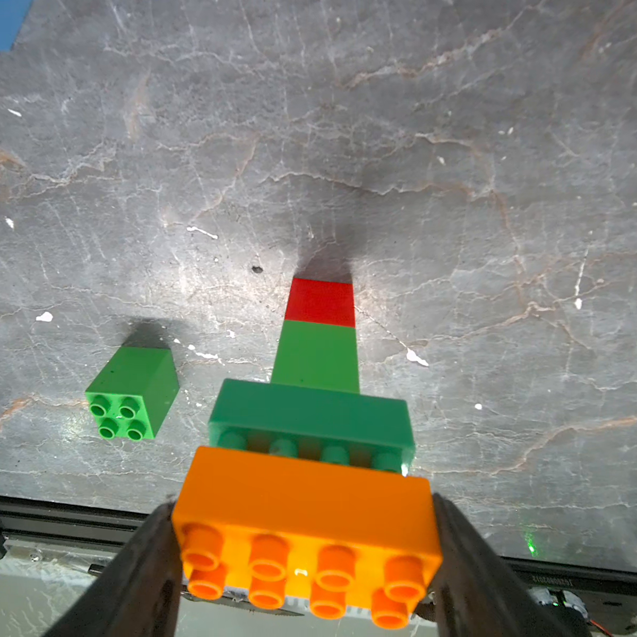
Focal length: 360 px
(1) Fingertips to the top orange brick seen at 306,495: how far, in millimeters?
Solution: My estimate: 12 mm.
